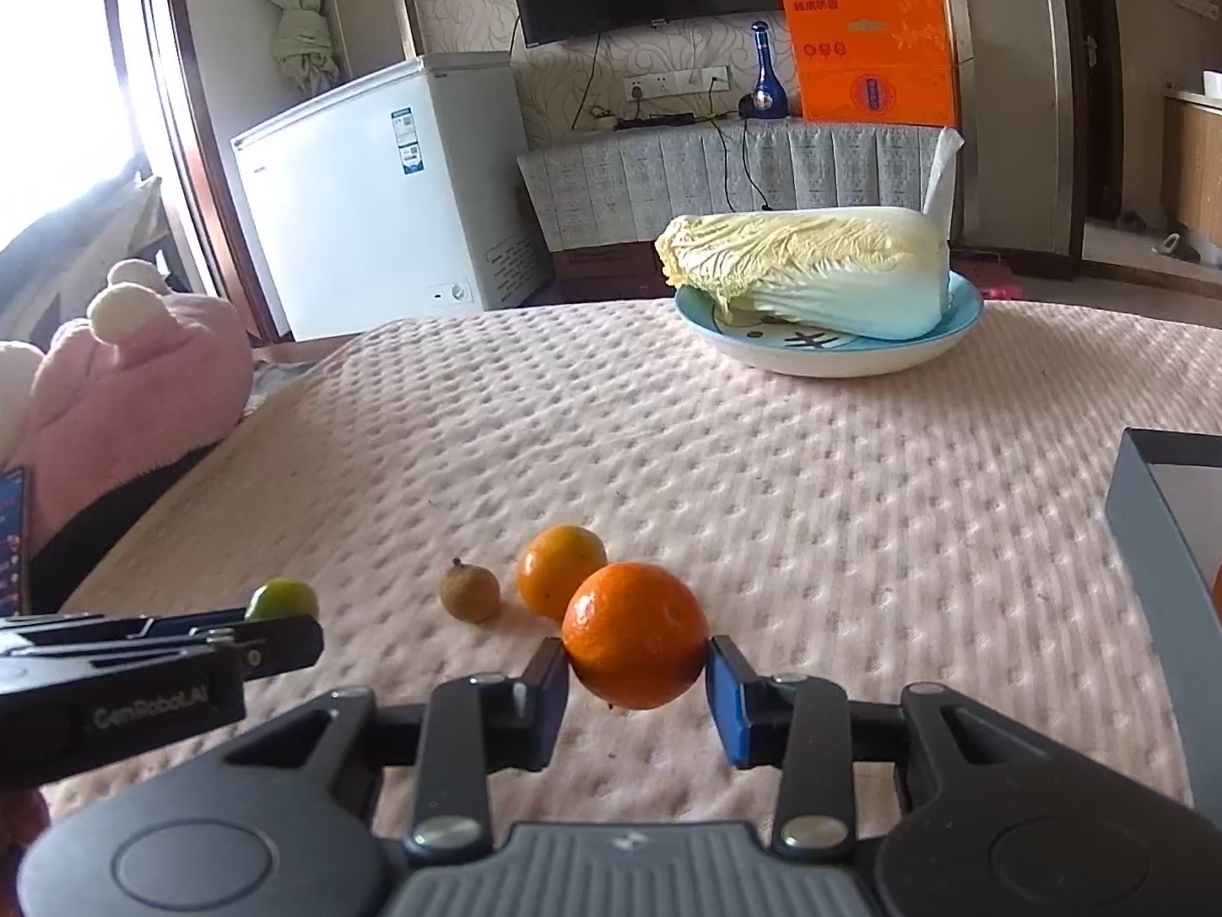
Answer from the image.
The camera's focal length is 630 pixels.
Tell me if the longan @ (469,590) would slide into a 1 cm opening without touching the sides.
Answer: no
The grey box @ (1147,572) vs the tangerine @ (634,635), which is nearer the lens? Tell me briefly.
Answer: The tangerine.
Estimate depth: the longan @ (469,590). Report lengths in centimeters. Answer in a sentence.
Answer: The longan @ (469,590) sits about 23.0 cm away.
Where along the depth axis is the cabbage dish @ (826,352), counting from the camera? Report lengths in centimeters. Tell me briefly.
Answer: 30.7 cm, roughly.
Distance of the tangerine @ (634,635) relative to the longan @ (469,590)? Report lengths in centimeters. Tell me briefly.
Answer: Around 11.6 cm.
